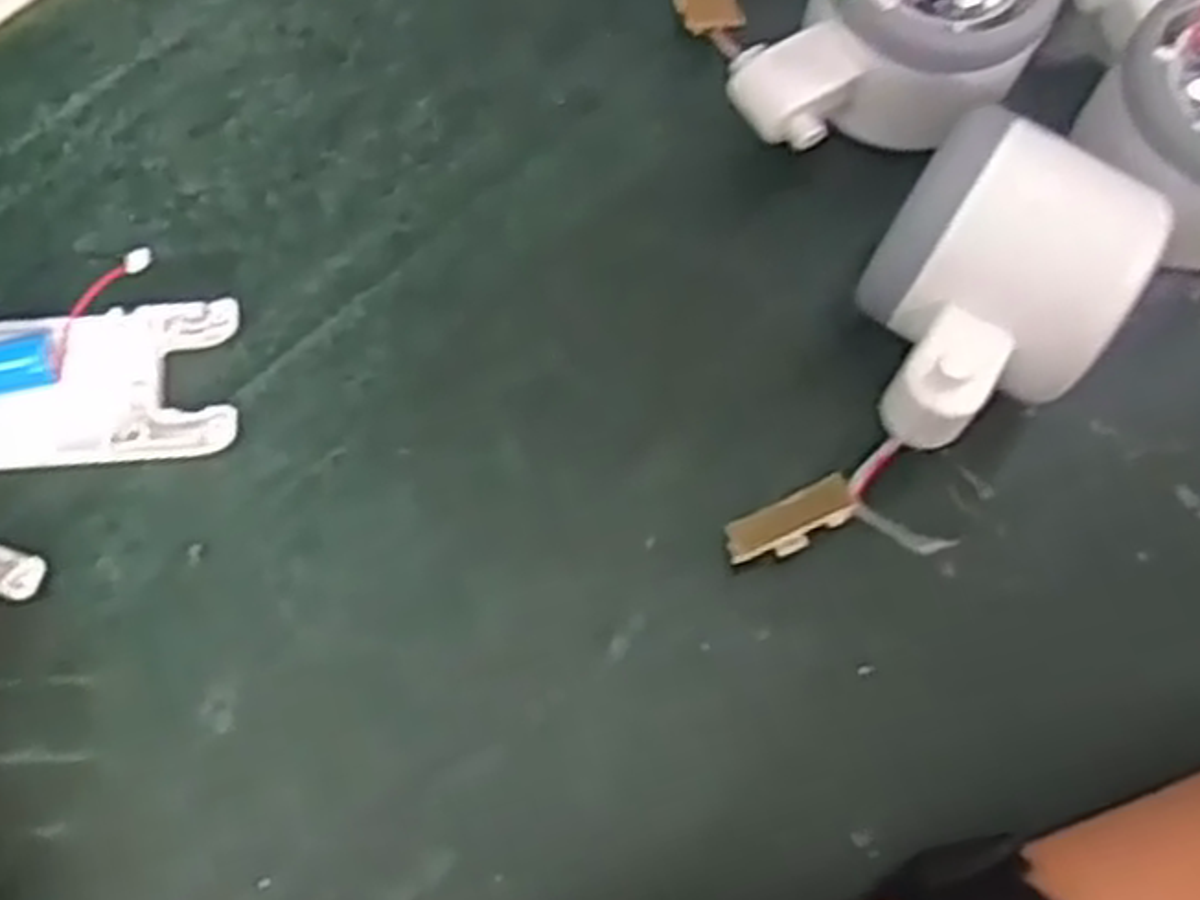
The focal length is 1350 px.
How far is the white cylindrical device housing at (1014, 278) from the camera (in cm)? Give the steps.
Edges: (1083, 151), (901, 445)
Actual size ≈ 8.4 cm
Size in the image = √((1083 - 901)² + (445 - 151)²) = 346 px
Distance = focal length × actual size / size in the image = 1350 × 8.4 / 346 = 32.8 cm
